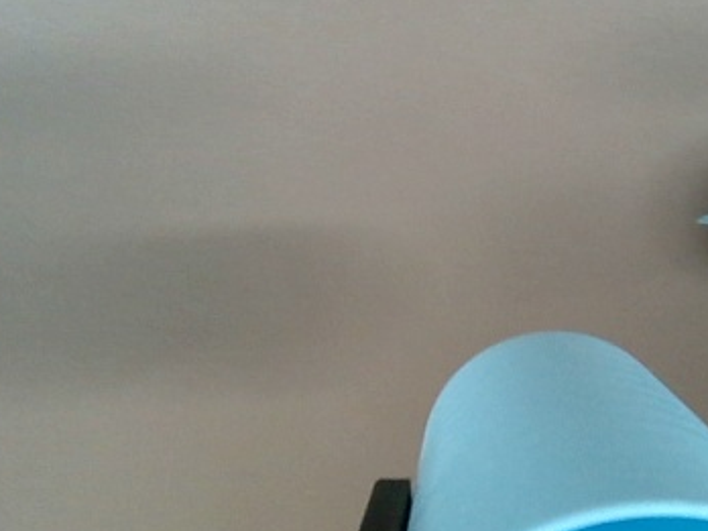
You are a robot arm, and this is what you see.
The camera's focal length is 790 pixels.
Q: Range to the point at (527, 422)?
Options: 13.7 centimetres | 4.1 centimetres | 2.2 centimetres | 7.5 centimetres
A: 13.7 centimetres
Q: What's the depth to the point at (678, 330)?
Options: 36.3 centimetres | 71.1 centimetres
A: 36.3 centimetres
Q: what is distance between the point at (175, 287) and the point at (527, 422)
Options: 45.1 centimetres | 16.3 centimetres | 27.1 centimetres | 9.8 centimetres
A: 27.1 centimetres
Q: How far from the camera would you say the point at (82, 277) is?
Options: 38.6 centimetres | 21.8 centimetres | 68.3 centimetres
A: 38.6 centimetres
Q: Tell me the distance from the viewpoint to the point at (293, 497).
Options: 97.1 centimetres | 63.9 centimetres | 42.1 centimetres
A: 42.1 centimetres
